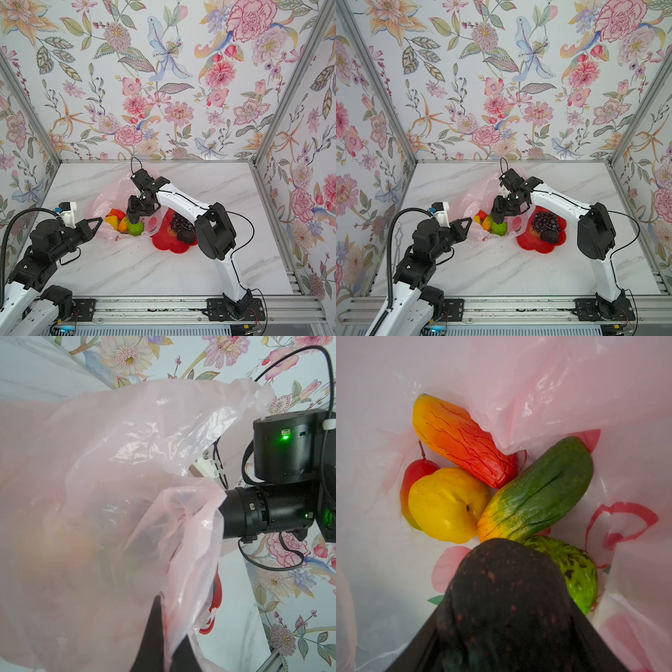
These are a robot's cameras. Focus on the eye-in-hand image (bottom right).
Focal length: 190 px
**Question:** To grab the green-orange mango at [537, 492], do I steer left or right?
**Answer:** Right, no doubt.

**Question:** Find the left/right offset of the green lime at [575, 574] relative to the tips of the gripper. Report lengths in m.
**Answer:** 0.051 meters to the right, approximately.

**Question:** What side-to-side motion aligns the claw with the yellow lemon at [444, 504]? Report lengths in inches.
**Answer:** Around 2.2 inches to the left.

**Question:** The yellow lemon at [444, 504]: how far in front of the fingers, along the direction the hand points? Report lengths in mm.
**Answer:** Around 80 millimeters to go.

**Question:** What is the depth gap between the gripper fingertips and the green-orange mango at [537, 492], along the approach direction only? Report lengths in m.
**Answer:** 0.059 meters.

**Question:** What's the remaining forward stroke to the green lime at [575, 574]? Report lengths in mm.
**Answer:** Looks like 40 millimeters.

